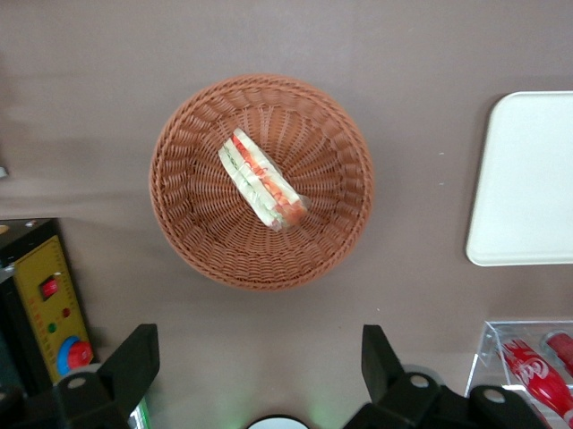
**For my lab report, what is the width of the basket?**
287 mm

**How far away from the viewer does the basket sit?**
467 mm

